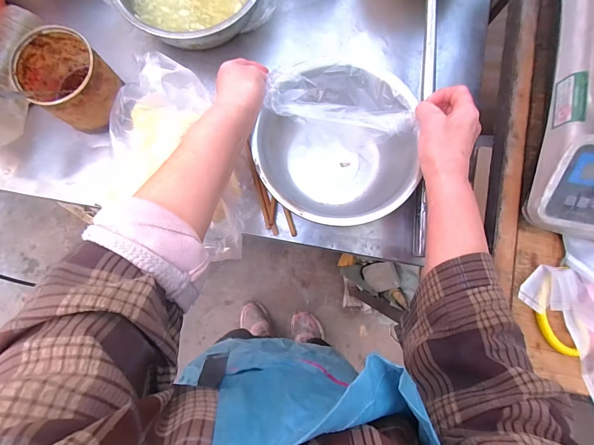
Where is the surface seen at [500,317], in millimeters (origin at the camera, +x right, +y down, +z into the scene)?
(182, 85, 286)

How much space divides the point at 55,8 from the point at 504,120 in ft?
2.295

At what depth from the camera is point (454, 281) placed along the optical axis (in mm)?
308

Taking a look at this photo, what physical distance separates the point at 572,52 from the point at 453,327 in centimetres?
31.7

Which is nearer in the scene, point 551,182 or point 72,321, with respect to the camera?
point 72,321

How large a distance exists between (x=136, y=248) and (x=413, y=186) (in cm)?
29.5

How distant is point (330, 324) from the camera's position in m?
1.179

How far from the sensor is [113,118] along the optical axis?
1.262 ft

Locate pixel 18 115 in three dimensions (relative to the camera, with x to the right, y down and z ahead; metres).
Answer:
(-0.389, -0.150, 0.449)

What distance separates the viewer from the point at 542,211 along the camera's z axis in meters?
0.349

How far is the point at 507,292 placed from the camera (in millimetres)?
369

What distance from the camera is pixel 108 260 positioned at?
0.234 m

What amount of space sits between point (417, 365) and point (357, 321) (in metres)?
0.904

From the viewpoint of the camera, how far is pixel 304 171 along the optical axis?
1.516 feet

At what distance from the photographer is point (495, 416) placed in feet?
0.764

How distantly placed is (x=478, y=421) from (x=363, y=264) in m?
0.794

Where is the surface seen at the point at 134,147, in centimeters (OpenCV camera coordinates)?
(-19.4, -8.9, 38.4)

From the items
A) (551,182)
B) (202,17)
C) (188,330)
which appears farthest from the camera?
(188,330)

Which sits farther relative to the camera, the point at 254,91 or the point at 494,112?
the point at 494,112

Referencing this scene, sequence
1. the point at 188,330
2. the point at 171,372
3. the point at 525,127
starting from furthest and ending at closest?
the point at 188,330, the point at 525,127, the point at 171,372

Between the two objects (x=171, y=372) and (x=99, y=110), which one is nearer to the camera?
(x=171, y=372)

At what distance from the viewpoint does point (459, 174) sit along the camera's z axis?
335 millimetres

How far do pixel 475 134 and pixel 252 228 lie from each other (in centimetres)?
29.7
